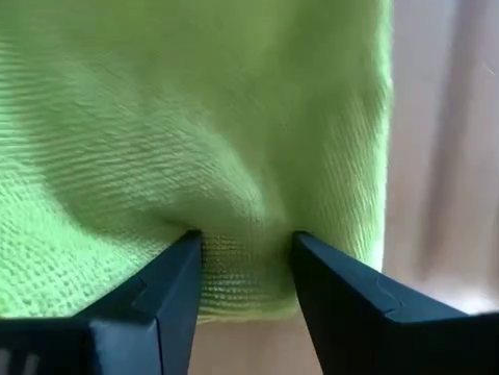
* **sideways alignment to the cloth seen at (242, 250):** Left: 0.1 inches
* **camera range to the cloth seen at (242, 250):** 4.1 inches
